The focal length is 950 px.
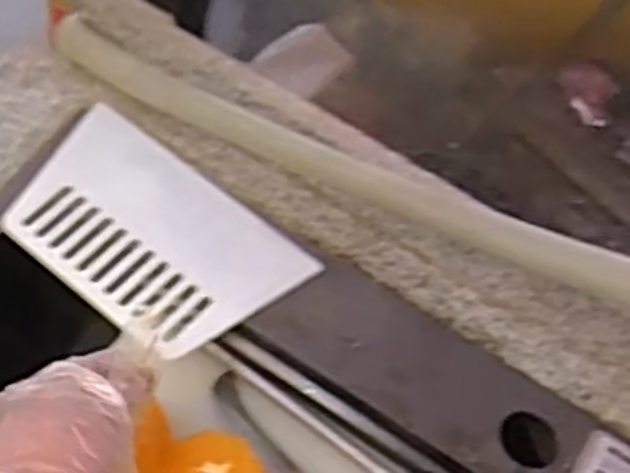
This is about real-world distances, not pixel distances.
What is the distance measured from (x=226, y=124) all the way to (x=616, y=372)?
0.278 metres

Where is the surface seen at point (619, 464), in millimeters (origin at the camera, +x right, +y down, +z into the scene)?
(167, 130, 568)

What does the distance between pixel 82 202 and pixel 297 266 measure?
142 millimetres

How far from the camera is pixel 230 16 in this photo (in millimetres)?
1545

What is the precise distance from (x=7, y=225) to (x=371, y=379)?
0.789 ft

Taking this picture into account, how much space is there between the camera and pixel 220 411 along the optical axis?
1.932ft

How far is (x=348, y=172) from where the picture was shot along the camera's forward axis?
55.8 cm

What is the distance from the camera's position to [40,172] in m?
0.603

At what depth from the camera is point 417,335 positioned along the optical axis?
0.598 m

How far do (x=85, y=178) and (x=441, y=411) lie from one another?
10.35 inches

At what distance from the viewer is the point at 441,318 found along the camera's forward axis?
2.006ft

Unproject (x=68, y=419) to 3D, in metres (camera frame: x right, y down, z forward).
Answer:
(-0.113, 0.084, 0.421)

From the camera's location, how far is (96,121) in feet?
2.057

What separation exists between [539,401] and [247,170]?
0.764ft

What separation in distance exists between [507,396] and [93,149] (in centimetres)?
29.9

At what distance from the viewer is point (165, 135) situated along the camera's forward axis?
644 millimetres

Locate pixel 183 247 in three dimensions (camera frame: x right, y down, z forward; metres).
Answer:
(-0.083, 0.007, 0.587)

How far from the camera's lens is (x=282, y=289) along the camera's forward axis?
591 millimetres
